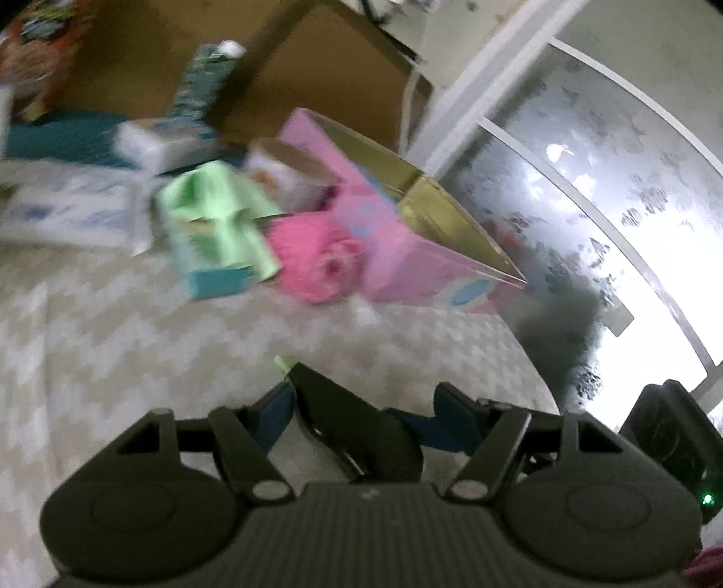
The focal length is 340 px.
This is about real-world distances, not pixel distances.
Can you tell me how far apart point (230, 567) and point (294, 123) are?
43.5cm

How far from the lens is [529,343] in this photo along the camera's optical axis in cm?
57.1

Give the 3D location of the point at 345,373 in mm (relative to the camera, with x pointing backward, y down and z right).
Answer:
(-203, 37, -16)

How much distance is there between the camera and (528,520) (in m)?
0.048

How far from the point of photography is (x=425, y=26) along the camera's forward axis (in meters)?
0.426

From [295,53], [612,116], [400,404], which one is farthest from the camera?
[612,116]

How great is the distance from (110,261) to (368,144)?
1.438ft

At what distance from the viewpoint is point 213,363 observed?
0.485 feet

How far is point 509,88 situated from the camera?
0.539m

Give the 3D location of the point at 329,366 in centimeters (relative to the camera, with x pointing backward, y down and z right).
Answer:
(-19.8, 3.2, -2.5)

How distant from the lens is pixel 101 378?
103 millimetres

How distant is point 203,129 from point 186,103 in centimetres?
10.1

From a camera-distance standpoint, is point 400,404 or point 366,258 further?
point 366,258

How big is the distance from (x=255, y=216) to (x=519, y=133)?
56.4cm

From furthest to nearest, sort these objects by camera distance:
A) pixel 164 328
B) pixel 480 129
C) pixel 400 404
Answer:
1. pixel 480 129
2. pixel 400 404
3. pixel 164 328

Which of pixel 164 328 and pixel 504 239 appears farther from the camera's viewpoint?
pixel 504 239

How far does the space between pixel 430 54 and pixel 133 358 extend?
658mm

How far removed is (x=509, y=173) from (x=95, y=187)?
0.636 m

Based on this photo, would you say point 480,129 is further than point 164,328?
Yes

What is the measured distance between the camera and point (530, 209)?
552 mm

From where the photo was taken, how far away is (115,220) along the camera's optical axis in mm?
143

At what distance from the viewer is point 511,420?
86mm

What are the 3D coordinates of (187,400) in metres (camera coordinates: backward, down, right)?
(-0.126, 0.038, -0.079)
